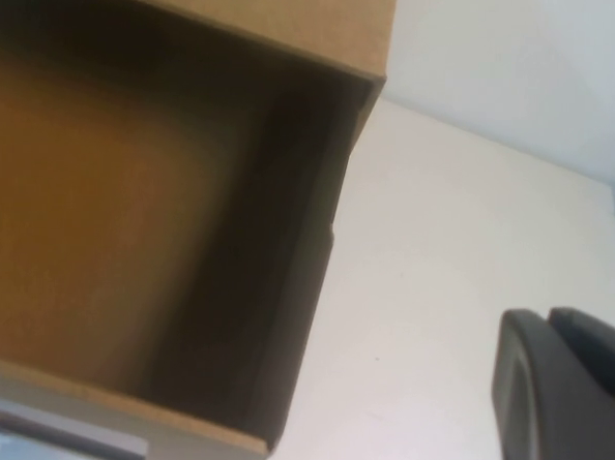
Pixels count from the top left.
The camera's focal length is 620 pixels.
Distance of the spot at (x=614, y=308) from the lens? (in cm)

It's about 67.9 cm away.

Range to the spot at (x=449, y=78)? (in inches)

29.2 in.

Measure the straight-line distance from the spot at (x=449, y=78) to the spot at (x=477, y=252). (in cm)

I get 21.5 cm.

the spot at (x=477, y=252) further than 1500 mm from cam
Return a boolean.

false

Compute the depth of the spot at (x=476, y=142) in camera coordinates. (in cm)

Approximately 79.2 cm.

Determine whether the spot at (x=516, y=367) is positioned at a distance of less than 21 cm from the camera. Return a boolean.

true

